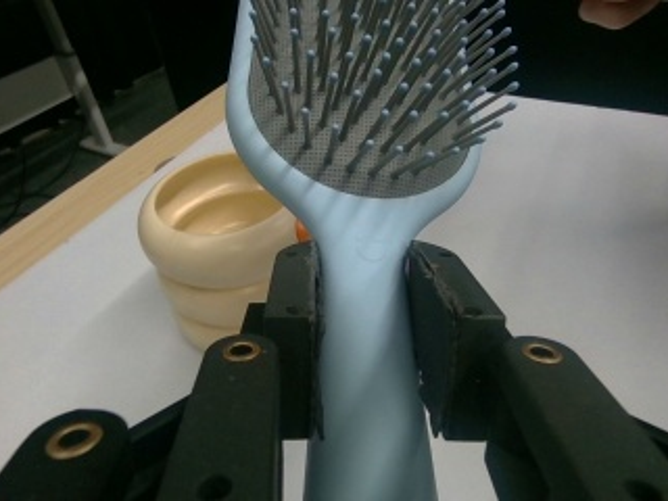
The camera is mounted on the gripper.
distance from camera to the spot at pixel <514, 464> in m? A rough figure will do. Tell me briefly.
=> The spot at pixel <514, 464> appears at a camera distance of 0.07 metres.
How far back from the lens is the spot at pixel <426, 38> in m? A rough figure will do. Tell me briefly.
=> Along the camera's viewing axis, the spot at pixel <426, 38> is 0.09 metres out.
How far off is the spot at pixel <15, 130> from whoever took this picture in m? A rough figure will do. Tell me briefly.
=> Looking through the camera, the spot at pixel <15, 130> is about 1.80 metres away.
